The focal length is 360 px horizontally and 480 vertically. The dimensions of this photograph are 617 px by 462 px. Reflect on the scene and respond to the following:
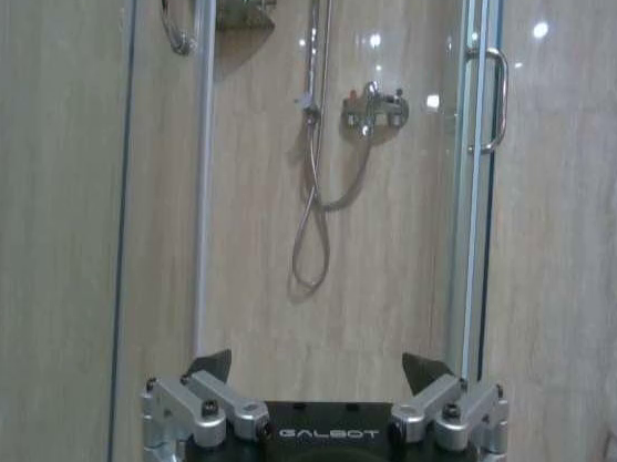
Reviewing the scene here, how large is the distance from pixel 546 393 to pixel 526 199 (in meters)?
0.402

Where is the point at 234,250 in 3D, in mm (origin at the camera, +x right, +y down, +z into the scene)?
(-245, 48, 1189)

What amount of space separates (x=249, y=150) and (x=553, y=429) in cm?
107.5

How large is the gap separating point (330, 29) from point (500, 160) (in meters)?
0.600

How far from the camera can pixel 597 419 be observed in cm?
95.5

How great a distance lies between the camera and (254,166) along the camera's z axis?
119.8cm

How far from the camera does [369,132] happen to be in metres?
1.122

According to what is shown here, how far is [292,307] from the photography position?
1137 millimetres

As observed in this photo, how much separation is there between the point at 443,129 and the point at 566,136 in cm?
32.3

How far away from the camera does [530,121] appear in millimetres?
1034

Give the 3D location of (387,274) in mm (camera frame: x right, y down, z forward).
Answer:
(238, 96, 1087)

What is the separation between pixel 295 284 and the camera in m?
1.141

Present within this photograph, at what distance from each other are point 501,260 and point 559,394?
0.305 metres

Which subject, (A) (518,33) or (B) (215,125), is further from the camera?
(B) (215,125)

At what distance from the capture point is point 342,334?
1102 mm

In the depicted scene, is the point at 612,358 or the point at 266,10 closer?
the point at 612,358

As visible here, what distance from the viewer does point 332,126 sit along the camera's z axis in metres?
1.155

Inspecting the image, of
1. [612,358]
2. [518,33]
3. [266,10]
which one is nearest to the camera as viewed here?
[612,358]

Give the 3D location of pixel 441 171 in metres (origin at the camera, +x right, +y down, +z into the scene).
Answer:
(0.394, -0.134, 1.076)

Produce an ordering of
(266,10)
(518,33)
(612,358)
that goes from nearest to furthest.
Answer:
(612,358) < (518,33) < (266,10)

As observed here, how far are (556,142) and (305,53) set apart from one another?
30.12 inches

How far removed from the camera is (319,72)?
46.19 inches

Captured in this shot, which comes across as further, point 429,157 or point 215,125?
point 215,125
